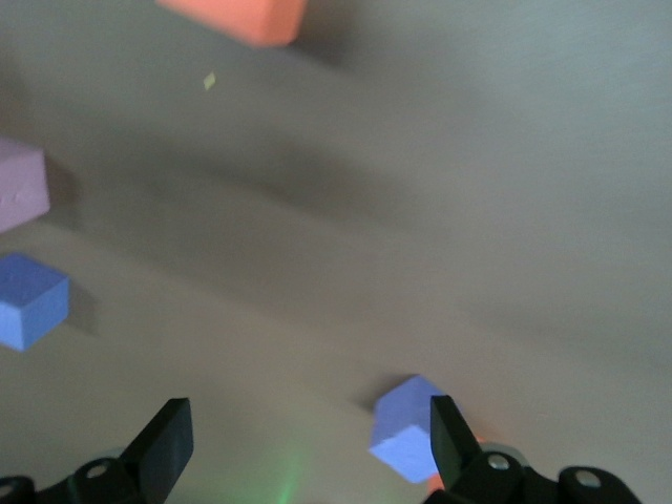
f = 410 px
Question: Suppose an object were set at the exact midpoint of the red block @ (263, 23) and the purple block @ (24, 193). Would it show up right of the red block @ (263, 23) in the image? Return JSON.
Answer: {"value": "no"}

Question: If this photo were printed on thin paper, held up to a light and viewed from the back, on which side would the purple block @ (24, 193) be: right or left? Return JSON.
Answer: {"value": "right"}

